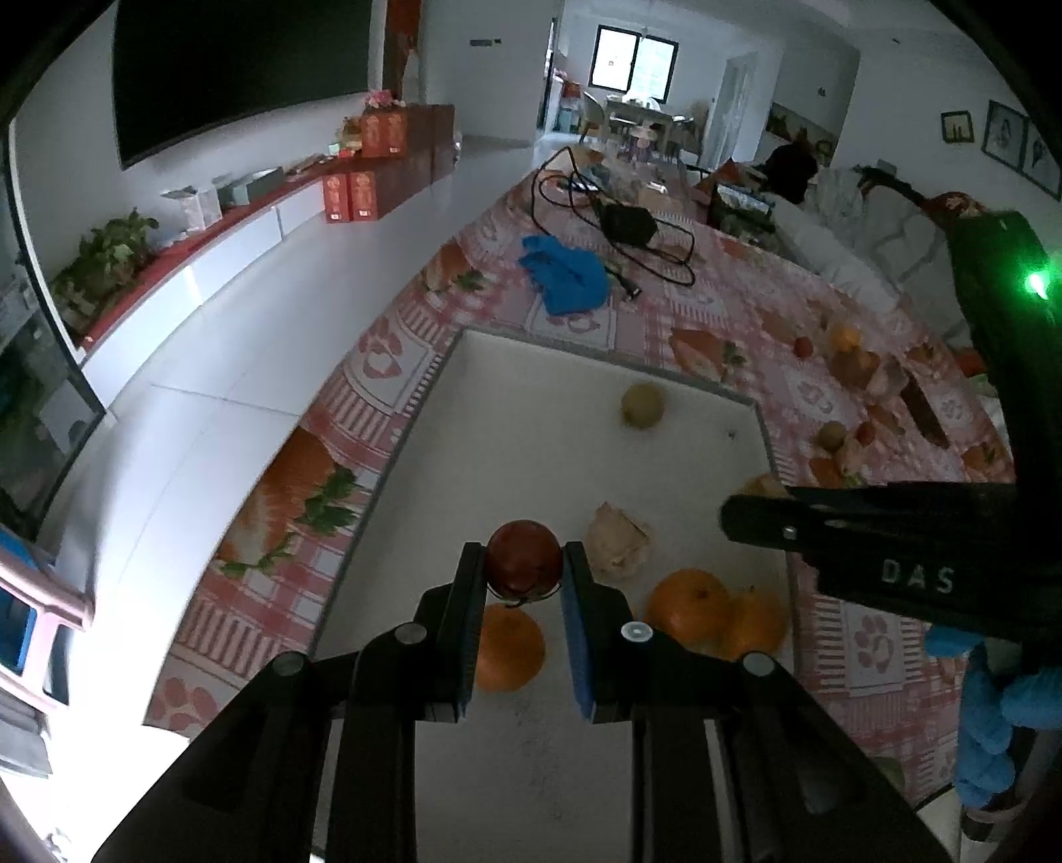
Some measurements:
Is the arm less likely to bump nearby things while moving the blue cloth located at (569, 277) than while moving the dark red round fruit located at (525, 561)?
[a] no [b] yes
Answer:
[a]
Which of the blue cloth located at (569, 277) or the dark red round fruit located at (525, 561) would throw a shadow covering more area if both stood equally far from a single light?
[a] the dark red round fruit [b] the blue cloth
Answer:
[b]
